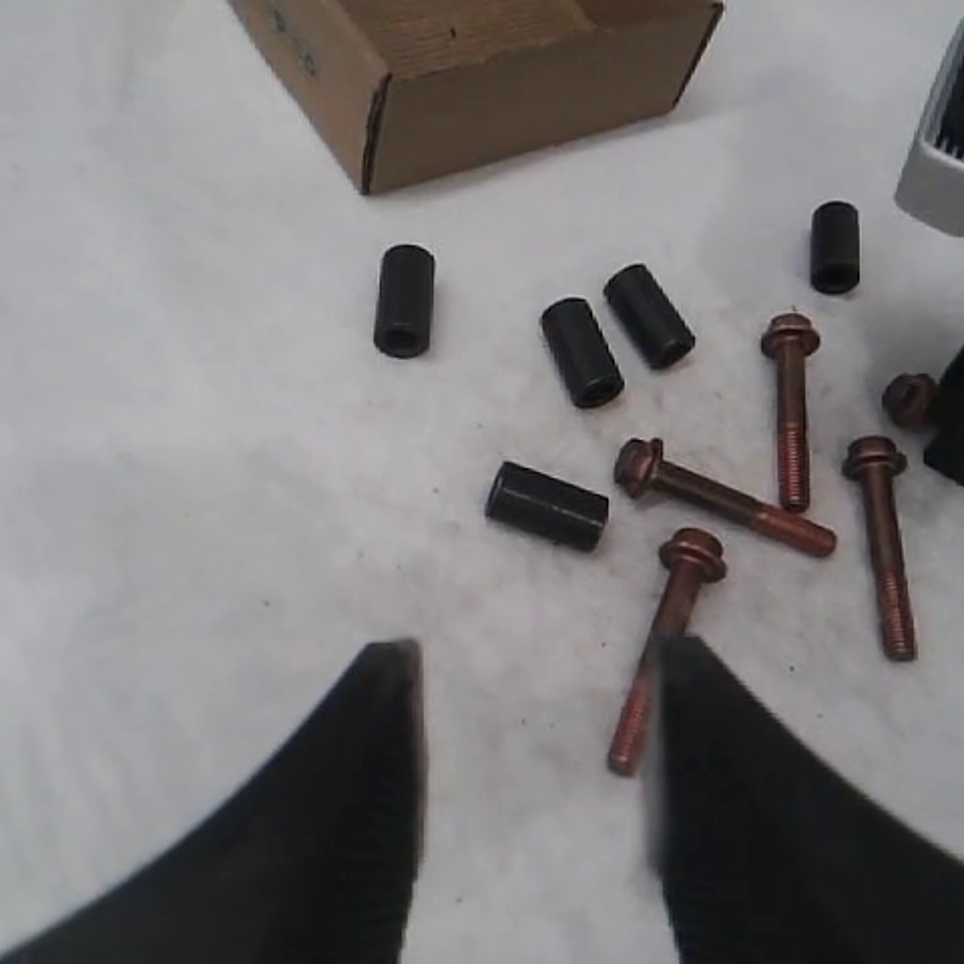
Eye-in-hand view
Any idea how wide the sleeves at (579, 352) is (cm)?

It's about 1.8 centimetres across.

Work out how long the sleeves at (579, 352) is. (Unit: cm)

Maybe 3.6 centimetres.

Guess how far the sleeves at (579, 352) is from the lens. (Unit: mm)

Approximately 317 millimetres.

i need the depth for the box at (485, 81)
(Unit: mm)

It's 333 millimetres away.

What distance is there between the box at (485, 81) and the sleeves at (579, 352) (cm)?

9.8 centimetres or so.

